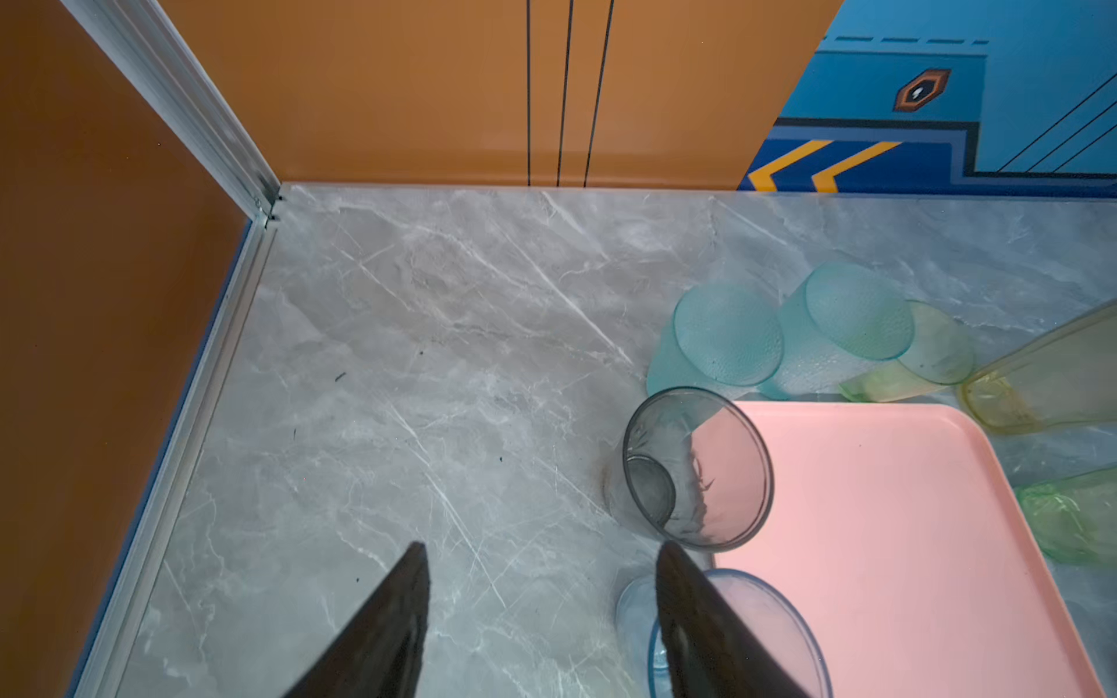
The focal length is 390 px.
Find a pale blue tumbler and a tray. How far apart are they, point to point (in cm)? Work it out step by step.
Pale blue tumbler: at (847, 323), depth ≈ 28.4 cm
Tray: at (893, 544), depth ≈ 32.6 cm
Gap across the image ≈ 18.5 cm
Depth gap = 32.6 - 28.4 = 4.2 cm
Distance = sqrt(gap across the image^2 + depth gap^2) = sqrt(18.5^2 + 4.2^2) = 19.0 cm
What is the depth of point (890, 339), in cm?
28.0
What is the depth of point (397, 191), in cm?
47.2
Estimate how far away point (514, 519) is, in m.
0.327
